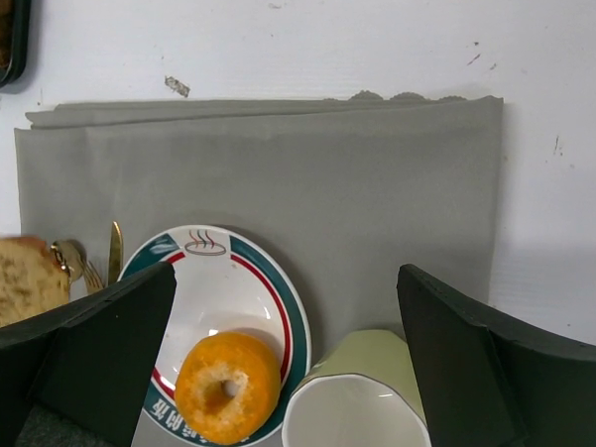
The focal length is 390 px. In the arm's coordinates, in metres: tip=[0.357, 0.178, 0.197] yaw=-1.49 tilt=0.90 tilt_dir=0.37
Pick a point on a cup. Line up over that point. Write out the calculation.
Cup: at (355, 408)
Going straight down, the gripper lands at: (366, 241)
Gap right in the picture ~ 0.006 m (measured parallel to the ground, though from here the point appears left of the landing spot)
Gap up in the picture ~ -0.102 m
Picture right, in the arm's axes = (cos(yaw), sin(yaw)) = (cos(-1.49), sin(-1.49)) = (0.081, -0.997)
Picture up, in the arm's axes = (-sin(yaw), cos(yaw)) = (0.997, 0.081)
Move = gap right * picture right + gap up * picture up = 0.006 * (0.081, -0.997) + (-0.102) * (0.997, 0.081) = (-0.101, -0.014) m
New position = tip + move = (0.357, 0.178) + (-0.101, -0.014) = (0.256, 0.164) m
Distance to move = sqrt((-0.101)**2 + (-0.014)**2) = 0.102 m
Lined up already (within 0.02 m)? 0.102 >= 0.02, so no
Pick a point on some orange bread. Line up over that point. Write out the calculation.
Orange bread: at (225, 361)
Going straight down, the gripper lands at: (366, 241)
Gap right in the picture ~ -0.105 m
Gap up in the picture ~ -0.097 m
Picture right, in the arm's axes = (cos(yaw), sin(yaw)) = (cos(-1.49), sin(-1.49)) = (0.081, -0.997)
Picture up, in the arm's axes = (-sin(yaw), cos(yaw)) = (0.997, 0.081)
Move = gap right * picture right + gap up * picture up = -0.105 * (0.081, -0.997) + (-0.097) * (0.997, 0.081) = (-0.105, 0.097) m
New position = tip + move = (0.357, 0.178) + (-0.105, 0.097) = (0.252, 0.275) m
Distance to move = sqrt((-0.105)**2 + 0.097**2) = 0.143 m
Lined up already (within 0.02 m)? 0.143 >= 0.02, so no
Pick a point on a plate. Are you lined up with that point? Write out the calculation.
Plate: at (232, 288)
Going straight down, the gripper lands at: (366, 241)
Gap right in the picture ~ -0.119 m
Gap up in the picture ~ -0.045 m
Picture right, in the arm's axes = (cos(yaw), sin(yaw)) = (cos(-1.49), sin(-1.49)) = (0.081, -0.997)
Picture up, in the arm's axes = (-sin(yaw), cos(yaw)) = (0.997, 0.081)
Move = gap right * picture right + gap up * picture up = -0.119 * (0.081, -0.997) + (-0.045) * (0.997, 0.081) = (-0.055, 0.115) m
New position = tip + move = (0.357, 0.178) + (-0.055, 0.115) = (0.302, 0.293) m
Distance to move = sqrt((-0.055)**2 + 0.115**2) = 0.127 m
Lined up (within 0.02 m)? 0.127 >= 0.02, so no
